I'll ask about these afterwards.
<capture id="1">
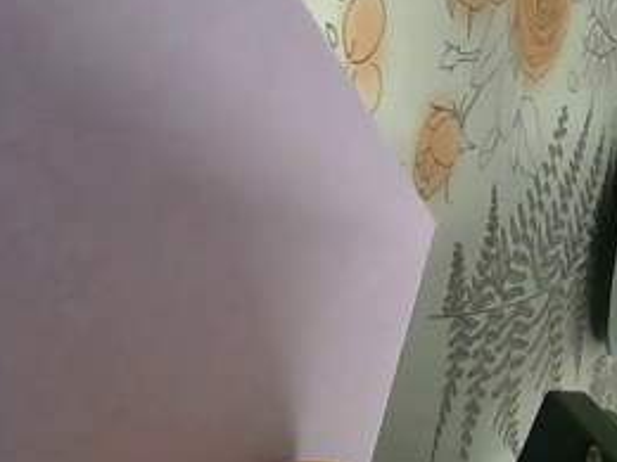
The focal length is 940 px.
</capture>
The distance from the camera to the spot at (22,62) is 0.070 m.
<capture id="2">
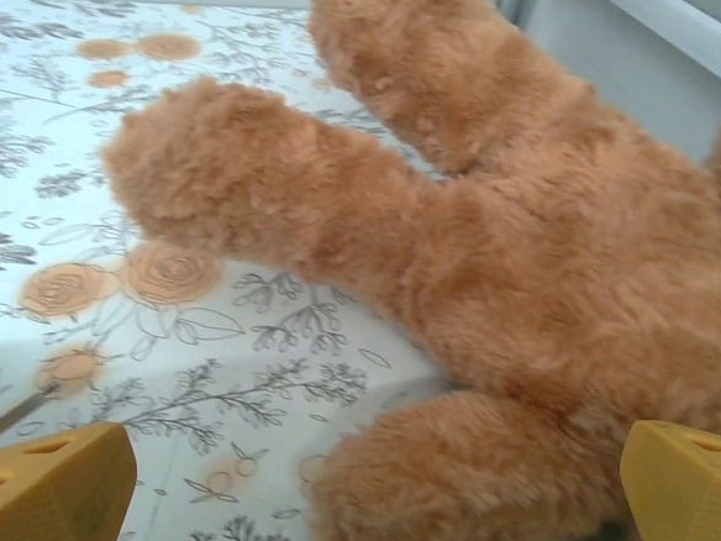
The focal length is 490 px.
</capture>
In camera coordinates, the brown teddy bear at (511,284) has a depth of 0.142 m.
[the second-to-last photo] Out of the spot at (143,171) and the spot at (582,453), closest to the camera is the spot at (143,171).
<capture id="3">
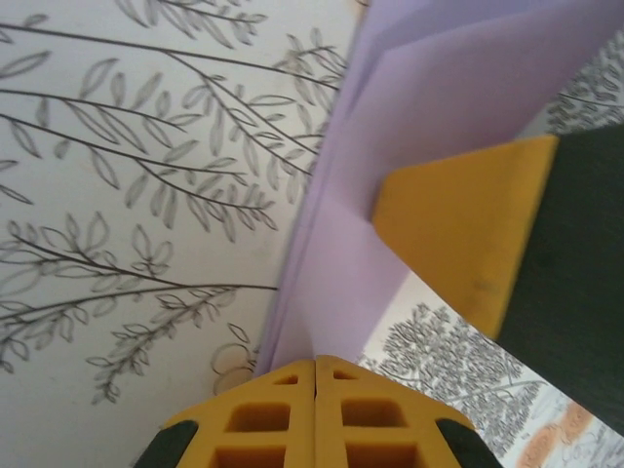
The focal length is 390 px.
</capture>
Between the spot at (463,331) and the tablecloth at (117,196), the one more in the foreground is the tablecloth at (117,196).
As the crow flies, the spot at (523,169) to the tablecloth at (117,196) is 0.070 m.
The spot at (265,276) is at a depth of 0.087 m.
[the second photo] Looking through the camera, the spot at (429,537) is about 0.122 m away.
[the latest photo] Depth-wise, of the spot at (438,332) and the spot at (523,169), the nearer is the spot at (523,169).
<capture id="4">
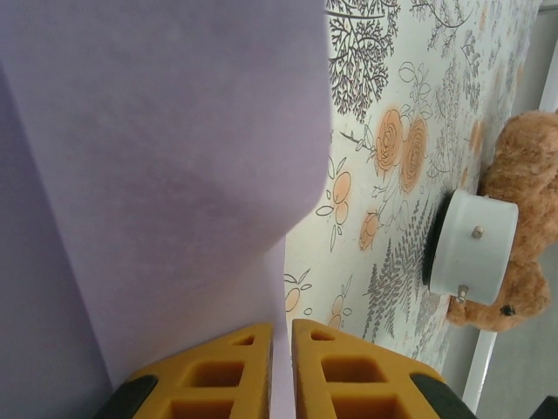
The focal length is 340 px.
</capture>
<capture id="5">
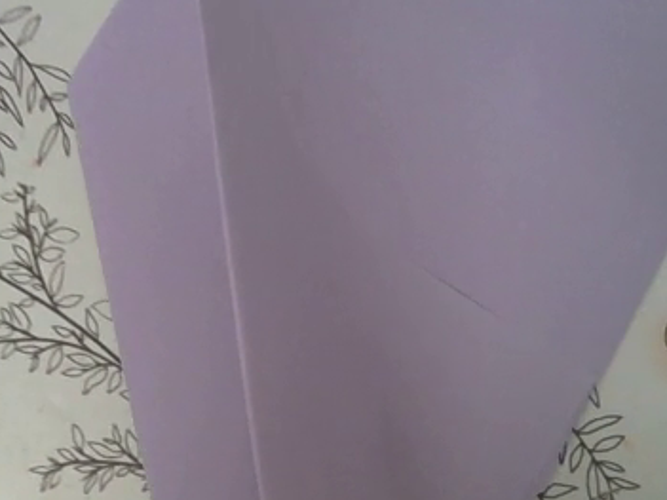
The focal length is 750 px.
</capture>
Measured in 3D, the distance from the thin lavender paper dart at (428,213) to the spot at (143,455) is 0.058 m.
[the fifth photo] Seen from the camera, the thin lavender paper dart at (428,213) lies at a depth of 0.119 m.
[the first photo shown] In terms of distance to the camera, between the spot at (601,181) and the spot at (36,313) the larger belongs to the spot at (601,181).
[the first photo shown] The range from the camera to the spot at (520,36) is 0.197 m.
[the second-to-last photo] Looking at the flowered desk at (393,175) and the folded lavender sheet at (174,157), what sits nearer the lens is the folded lavender sheet.
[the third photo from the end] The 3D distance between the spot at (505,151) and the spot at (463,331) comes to 0.084 m.
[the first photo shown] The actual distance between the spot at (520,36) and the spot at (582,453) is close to 0.085 m.
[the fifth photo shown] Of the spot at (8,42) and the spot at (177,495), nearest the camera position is the spot at (177,495).
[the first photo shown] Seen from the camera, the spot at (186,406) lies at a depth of 0.088 m.
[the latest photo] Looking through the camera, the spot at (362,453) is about 0.110 m away.
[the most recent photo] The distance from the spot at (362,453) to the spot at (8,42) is 0.093 m.
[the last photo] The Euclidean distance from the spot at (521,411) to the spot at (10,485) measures 0.080 m.
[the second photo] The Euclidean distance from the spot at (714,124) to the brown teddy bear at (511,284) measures 0.249 m.
